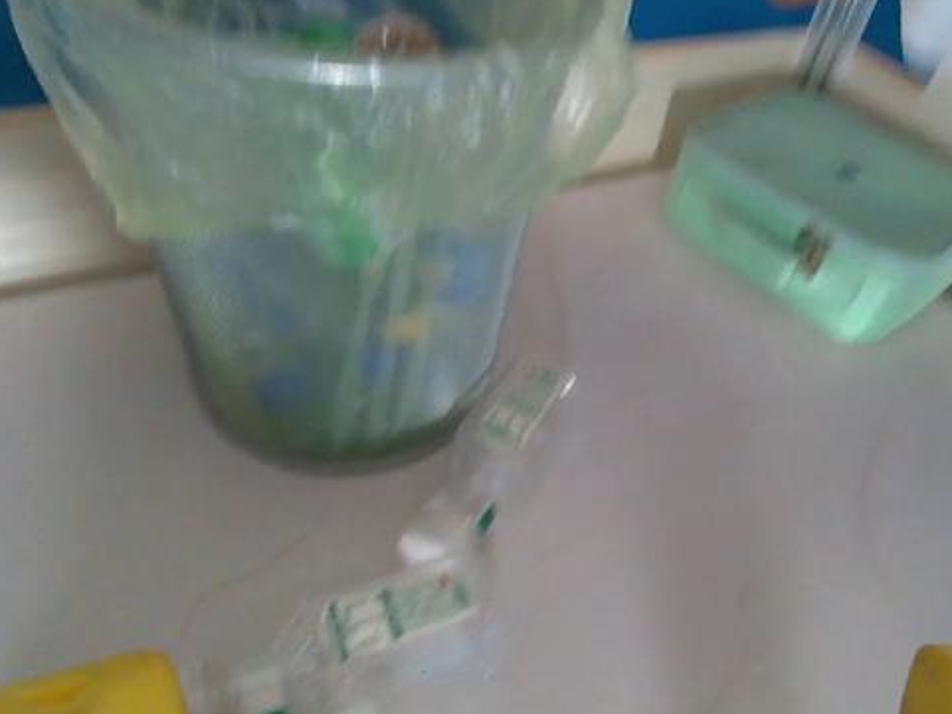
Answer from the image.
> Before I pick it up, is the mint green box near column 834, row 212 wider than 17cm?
yes
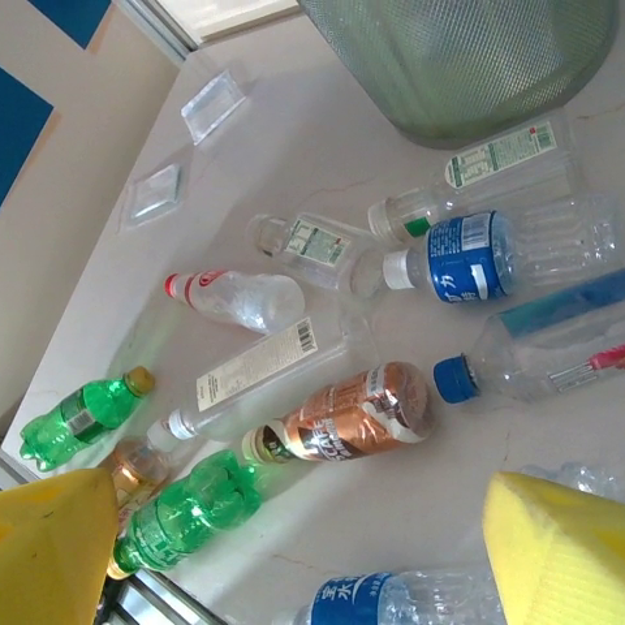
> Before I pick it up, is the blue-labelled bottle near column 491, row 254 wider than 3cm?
yes
